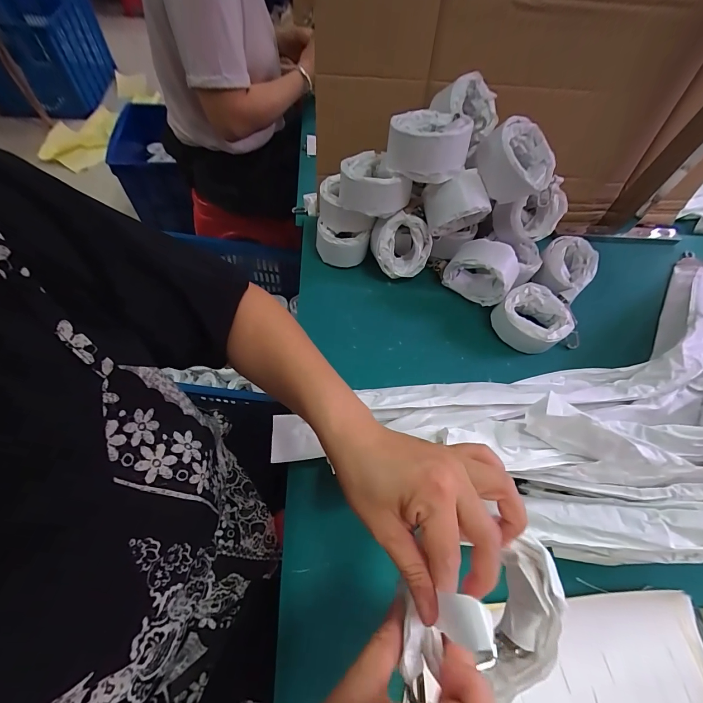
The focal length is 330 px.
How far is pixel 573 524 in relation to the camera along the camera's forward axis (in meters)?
0.343

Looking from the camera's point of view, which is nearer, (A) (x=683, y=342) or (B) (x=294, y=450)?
(B) (x=294, y=450)

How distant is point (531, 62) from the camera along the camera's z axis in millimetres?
545

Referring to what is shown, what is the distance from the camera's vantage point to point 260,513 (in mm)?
440

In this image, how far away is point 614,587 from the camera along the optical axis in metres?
0.345

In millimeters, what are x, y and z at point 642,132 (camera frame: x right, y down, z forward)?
(494, -371, 564)

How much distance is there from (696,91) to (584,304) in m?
0.361

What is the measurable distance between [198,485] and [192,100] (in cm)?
86.5

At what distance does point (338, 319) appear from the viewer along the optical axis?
0.511 m

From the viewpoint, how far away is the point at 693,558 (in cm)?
33.1

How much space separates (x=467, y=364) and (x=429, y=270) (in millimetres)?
178

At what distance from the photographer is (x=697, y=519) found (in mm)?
334

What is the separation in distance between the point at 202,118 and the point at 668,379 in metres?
1.010

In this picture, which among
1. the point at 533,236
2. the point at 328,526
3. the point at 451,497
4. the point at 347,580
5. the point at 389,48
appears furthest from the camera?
the point at 533,236

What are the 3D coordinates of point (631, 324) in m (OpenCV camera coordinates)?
(0.481, -0.046, 0.571)

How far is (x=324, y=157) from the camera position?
112.3cm

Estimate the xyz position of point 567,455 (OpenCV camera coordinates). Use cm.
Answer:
(23.2, 11.2, 35.8)

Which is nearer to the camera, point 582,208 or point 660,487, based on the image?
point 660,487

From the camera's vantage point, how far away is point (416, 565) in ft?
0.646

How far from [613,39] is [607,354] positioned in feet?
1.706

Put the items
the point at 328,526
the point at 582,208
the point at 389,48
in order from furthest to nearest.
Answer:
1. the point at 582,208
2. the point at 389,48
3. the point at 328,526

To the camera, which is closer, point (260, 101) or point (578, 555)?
point (578, 555)

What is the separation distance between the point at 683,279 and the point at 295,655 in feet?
2.684
